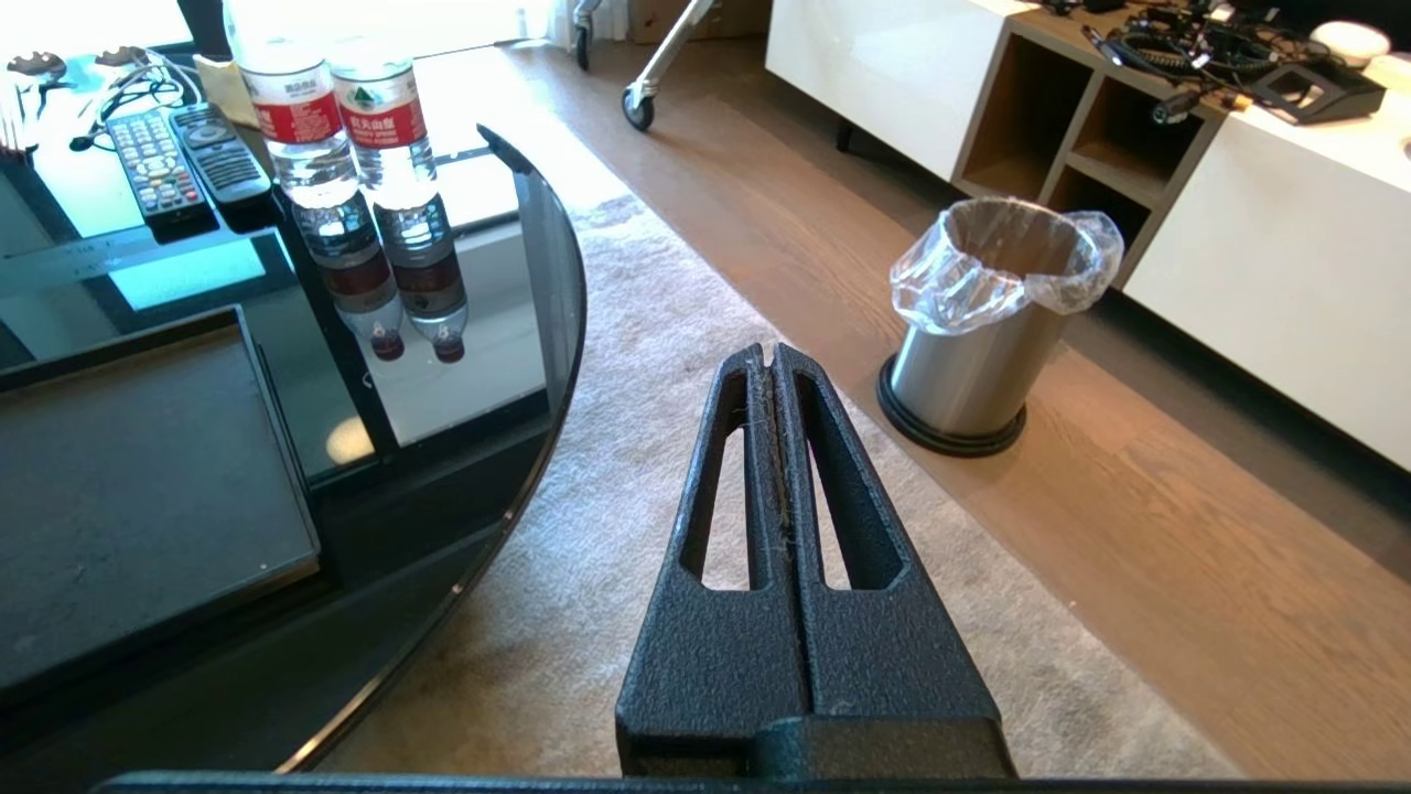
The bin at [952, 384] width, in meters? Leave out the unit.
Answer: 0.229
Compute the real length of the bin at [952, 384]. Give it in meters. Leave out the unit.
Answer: 0.361
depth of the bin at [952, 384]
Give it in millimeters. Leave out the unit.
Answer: 999
